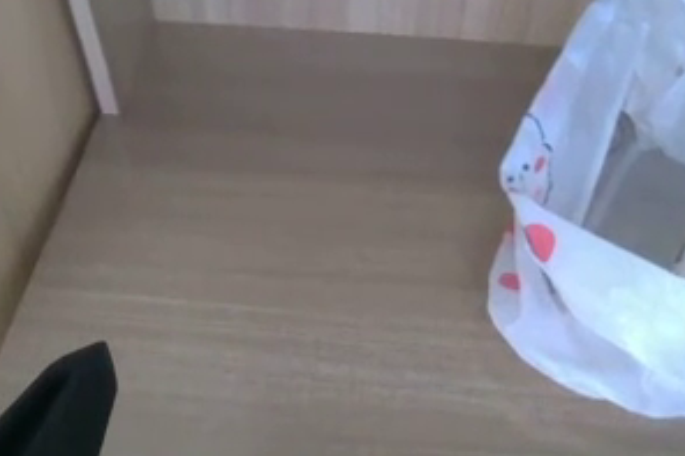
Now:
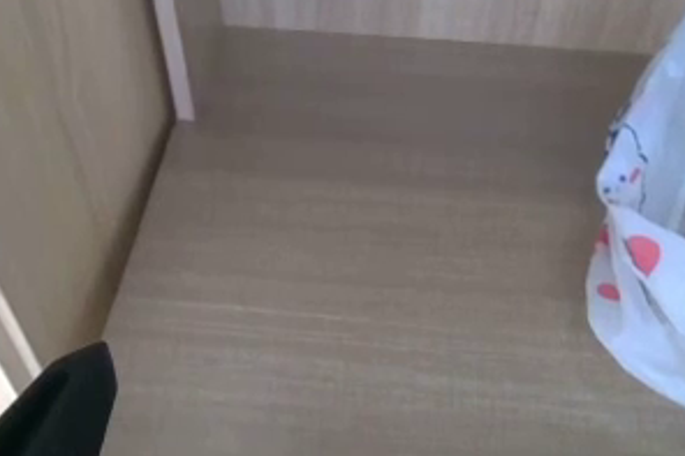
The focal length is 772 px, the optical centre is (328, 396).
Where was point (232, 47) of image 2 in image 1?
[163, 41]
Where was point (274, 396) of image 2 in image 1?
[176, 386]
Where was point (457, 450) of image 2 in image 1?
[354, 438]
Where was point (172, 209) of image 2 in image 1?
[89, 202]
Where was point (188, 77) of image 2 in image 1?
[109, 71]
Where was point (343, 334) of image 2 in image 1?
[250, 324]
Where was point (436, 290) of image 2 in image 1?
[346, 281]
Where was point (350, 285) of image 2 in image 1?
[261, 276]
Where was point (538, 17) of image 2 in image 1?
[465, 11]
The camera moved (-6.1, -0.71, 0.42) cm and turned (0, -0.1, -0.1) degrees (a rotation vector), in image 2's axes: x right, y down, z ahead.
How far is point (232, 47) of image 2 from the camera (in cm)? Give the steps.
Match in image 1: (163, 41)
Lens distortion: small
Corrected for the turn = (163, 41) rotated by (0, 0.1, 0.1) degrees = (165, 41)
Shift in x = 165 - 232 = -67 px
Pixels from centre = 165 - 328 = -163 px
Depth = (focal length · move right - pixels from centre · move ahead) / shift = (772 · (-6.1) - (-163) · 0.42) / (-67) = (-4709.2 - (-68.46)) / (-67) = -4640.74 / (-67) = 69.3 cm
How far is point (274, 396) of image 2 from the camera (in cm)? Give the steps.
Match in image 1: (176, 386)
Lens distortion: small
Corrected for the turn = (176, 386) rotated by (0, 0.1, 0.1) degrees = (177, 386)
Shift in x = 177 - 274 = -97 px
Pixels from centre = 177 - 328 = -151 px
Depth = (focal length · move right - pixels from centre · move ahead) / shift = (772 · (-6.1) - (-151) · 0.42) / (-97) = (-4709.2 - (-63.42)) / (-97) = -4645.78 / (-97) = 47.9 cm
